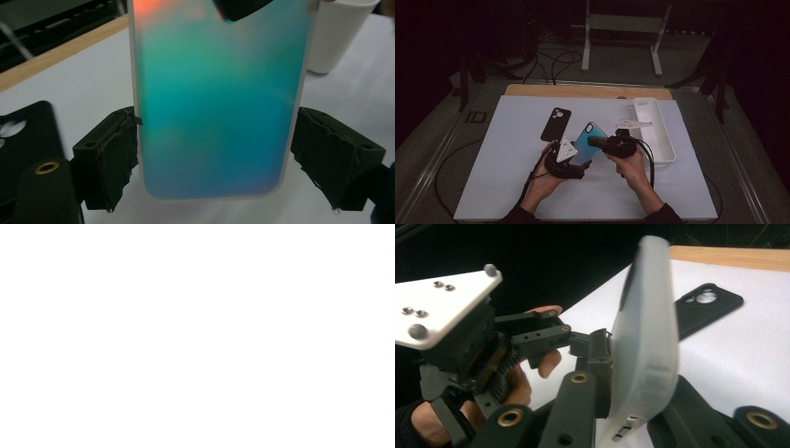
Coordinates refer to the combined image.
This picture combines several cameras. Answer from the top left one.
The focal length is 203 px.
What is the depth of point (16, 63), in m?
1.47
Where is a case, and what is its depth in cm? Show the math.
Pixel: (219, 107)
Edges: (134, 100), (299, 100)
Span in the image = 299 - 134 = 165 px
Real span: about 7.4 cm
Distance from the camera = focal length * real span / span in the image = 203 * 7.4 / 165 = 9.1 cm
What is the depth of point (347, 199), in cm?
7.1
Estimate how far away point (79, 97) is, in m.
0.28
